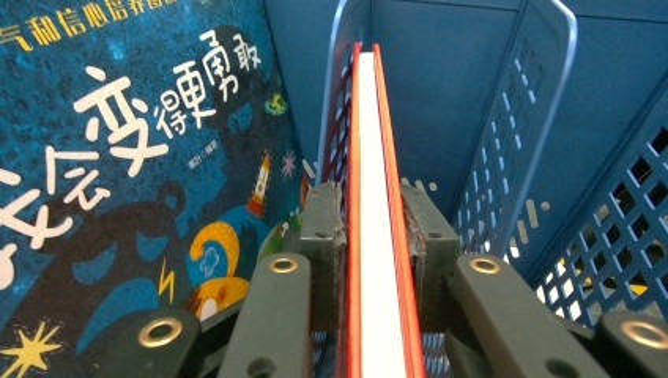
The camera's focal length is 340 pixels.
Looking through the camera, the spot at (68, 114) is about 11 cm away.
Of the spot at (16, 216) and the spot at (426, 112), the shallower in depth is the spot at (16, 216).
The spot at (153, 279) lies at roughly 15 cm from the camera.
